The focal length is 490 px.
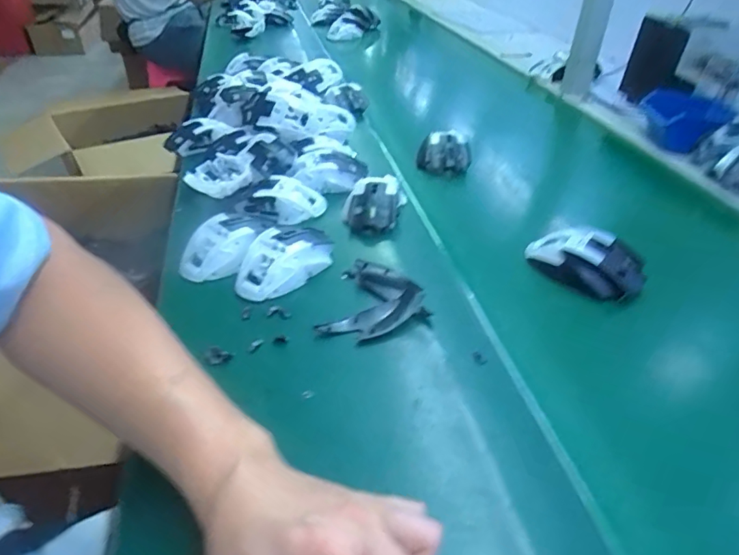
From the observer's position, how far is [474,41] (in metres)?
1.40

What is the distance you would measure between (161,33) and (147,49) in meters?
0.10

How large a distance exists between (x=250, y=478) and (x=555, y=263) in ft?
1.23

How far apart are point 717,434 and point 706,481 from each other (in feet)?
0.35

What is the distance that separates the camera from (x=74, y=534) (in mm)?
400

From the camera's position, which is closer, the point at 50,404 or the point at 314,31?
the point at 50,404

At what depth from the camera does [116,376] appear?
0.32 m

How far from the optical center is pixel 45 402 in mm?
559

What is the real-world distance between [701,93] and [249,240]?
0.81 metres

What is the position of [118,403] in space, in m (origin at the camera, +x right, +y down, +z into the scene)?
(-0.164, 0.082, 0.322)

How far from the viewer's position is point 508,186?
4.050 feet

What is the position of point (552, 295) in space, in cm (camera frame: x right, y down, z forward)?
(33.7, 3.3, 90.6)

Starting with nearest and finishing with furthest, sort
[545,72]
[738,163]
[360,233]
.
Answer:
1. [360,233]
2. [738,163]
3. [545,72]

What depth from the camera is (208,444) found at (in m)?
0.29

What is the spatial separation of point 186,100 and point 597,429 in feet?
6.31

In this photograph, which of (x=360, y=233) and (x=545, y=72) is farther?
(x=545, y=72)

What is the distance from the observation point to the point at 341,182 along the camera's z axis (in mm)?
658

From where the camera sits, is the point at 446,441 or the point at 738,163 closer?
the point at 446,441

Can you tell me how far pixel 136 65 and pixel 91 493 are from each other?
6.847 ft

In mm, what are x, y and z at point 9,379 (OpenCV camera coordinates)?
(-401, 114, 548)

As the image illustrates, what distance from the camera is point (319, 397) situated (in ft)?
1.30

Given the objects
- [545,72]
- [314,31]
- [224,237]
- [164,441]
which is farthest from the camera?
[314,31]

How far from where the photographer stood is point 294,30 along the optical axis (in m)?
1.51
